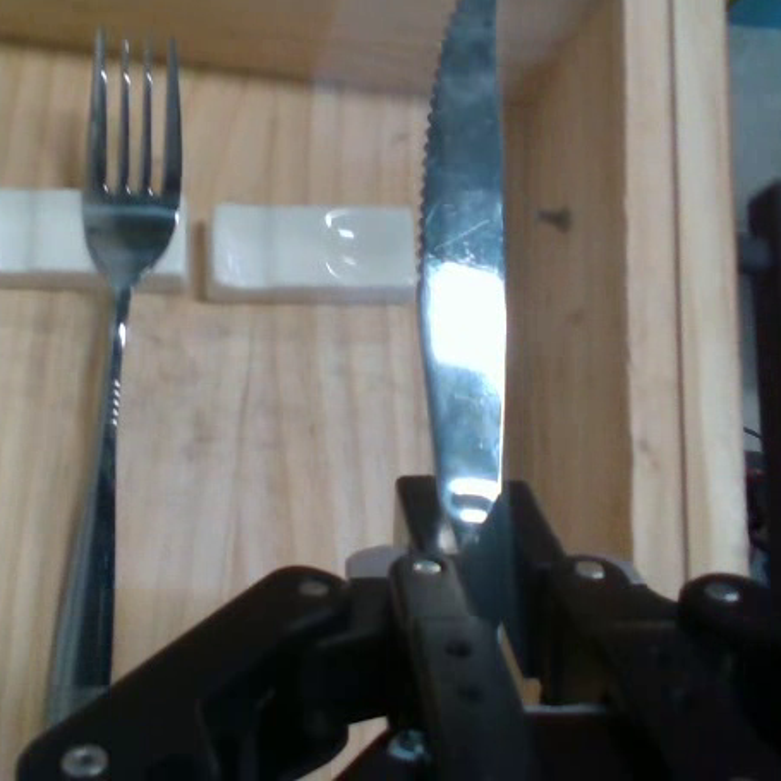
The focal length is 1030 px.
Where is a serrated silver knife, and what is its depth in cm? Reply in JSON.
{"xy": [460, 270], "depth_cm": 17.2}
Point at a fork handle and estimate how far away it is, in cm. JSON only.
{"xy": [83, 634], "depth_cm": 34.3}
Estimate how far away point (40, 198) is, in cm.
36.9
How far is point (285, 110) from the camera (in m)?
0.408
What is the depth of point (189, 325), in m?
0.380
